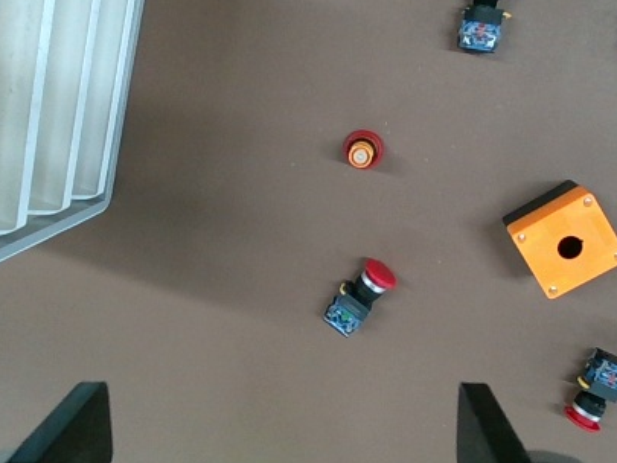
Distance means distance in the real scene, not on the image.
| distance the point at <58, 66> to the point at <47, 352> | 14.1 inches |
| the point at <319, 328> range from camera | 25.0 inches |
| distance camera to the point at <40, 189> | 20.6 inches |
| distance camera to the point at <165, 81> | 23.0 inches |
| straight-line distance the point at <319, 328> to the point at <165, 81> | 11.8 inches |
| the point at <131, 373> farther than the point at <58, 66> by | 7.8 inches |
| farther from viewpoint the point at <604, 93> vs the point at <47, 352> | the point at <47, 352> |
